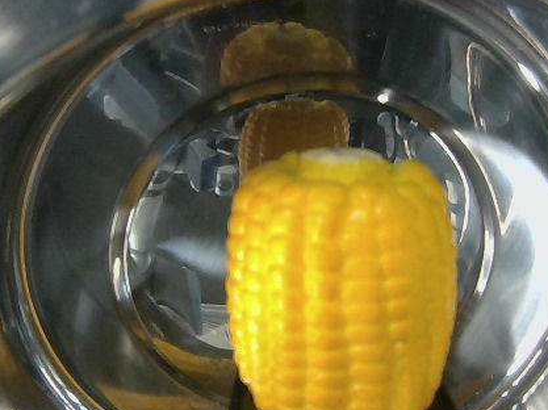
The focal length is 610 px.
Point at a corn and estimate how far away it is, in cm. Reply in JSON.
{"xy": [341, 287], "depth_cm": 12.4}
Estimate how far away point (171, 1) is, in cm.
10.3
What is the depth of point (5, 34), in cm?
9.8
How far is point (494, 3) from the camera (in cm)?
17.2
